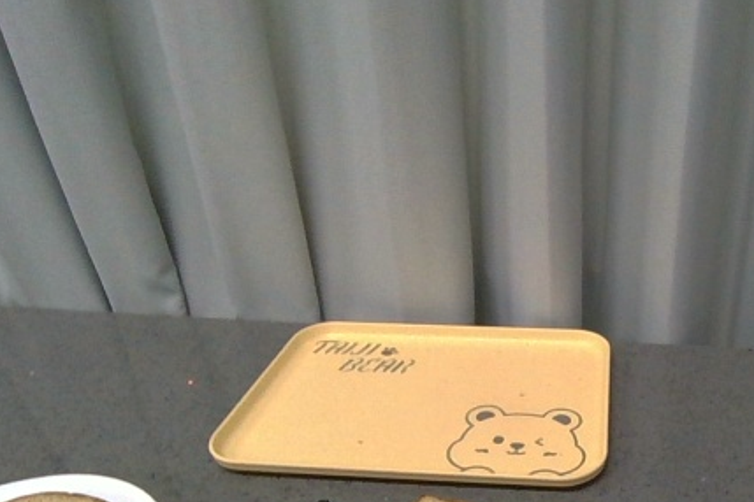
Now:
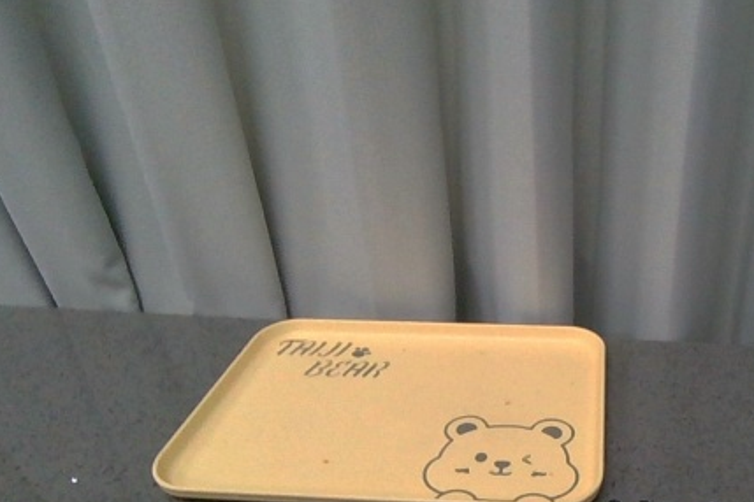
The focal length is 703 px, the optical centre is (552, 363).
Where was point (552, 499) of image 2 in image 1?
[562, 474]
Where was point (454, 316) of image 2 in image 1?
[473, 320]
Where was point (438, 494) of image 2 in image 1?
[460, 469]
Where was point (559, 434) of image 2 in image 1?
[568, 421]
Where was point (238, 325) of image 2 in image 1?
[276, 328]
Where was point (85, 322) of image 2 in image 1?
[138, 323]
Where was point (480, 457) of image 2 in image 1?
[498, 439]
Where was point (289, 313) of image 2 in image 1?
[323, 317]
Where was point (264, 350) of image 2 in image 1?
[302, 348]
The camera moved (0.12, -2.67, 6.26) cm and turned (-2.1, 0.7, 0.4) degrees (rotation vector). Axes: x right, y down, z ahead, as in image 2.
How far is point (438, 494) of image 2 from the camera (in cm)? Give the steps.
In image 1: (460, 469)
Lens distortion: small
Corrected for the turn = (460, 469) rotated by (2.1, -0.7, -0.4) degrees = (452, 444)
Shift in y = 444 − 494 = -50 px
Pixels from centre = 444 − 363 = 81 px
Depth = (focal length × move down − pixels from centre × move ahead) / shift = (703 × (-2.67) − 81 × 6.26) / (-50) = (-1877.01 − 507.06) / (-50) = -2384.07 / (-50) = 47.7 cm
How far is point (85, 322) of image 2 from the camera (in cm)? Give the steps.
In image 1: (138, 323)
Lens distortion: small
Corrected for the turn = (138, 323) rotated by (2.1, -0.7, -0.4) degrees = (125, 300)
Shift in x = 125 − 85 = 40 px
Pixels from centre = 125 − 552 = -427 px
Depth = (focal length × move right − pixels from centre × move ahead) / shift = (703 × 0.12 − (-427) × 6.26) / 40 = (84.36 − (-2673.02)) / 40 = 2757.38 / 40 = 68.9 cm
